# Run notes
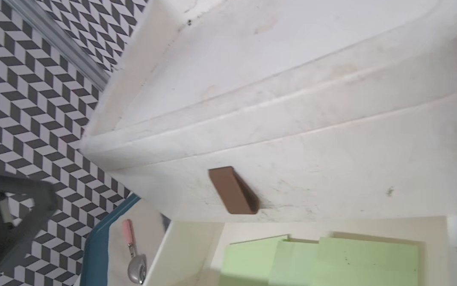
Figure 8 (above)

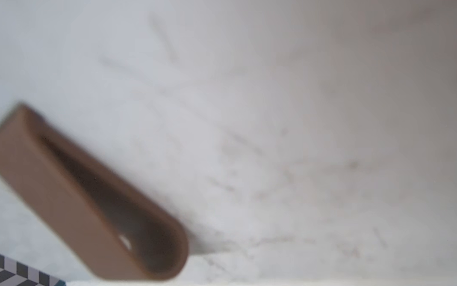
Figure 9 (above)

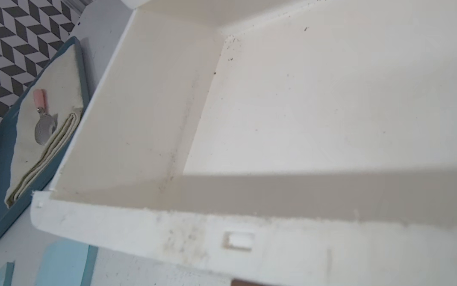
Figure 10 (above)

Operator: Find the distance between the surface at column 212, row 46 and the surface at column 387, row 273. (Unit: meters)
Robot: 0.176 meters
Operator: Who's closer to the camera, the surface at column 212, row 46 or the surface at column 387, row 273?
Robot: the surface at column 387, row 273
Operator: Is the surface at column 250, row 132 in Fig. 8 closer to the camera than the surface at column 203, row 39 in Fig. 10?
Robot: yes
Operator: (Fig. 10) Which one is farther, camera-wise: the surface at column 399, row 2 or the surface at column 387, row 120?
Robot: the surface at column 399, row 2
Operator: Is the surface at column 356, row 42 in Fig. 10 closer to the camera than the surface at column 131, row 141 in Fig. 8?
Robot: yes
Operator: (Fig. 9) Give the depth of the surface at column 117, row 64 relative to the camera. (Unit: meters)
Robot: 0.040 meters
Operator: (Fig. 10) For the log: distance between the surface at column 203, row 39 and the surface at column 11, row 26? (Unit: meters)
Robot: 0.587 meters
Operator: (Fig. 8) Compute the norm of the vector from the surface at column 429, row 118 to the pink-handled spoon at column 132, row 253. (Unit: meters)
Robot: 0.524 meters
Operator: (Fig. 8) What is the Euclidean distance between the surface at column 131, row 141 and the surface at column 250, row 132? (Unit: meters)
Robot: 0.088 meters
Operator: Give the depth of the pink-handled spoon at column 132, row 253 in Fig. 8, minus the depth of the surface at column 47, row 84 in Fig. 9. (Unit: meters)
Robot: 0.473 meters
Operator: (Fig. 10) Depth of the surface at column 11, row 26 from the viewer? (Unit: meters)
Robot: 0.613 meters
